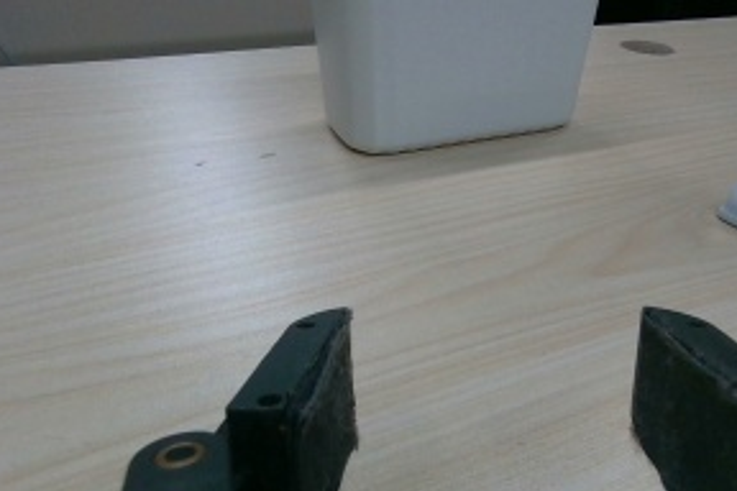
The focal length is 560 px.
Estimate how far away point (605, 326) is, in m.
0.194
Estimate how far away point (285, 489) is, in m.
0.070
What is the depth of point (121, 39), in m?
1.320
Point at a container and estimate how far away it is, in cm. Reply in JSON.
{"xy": [449, 70], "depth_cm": 27.4}
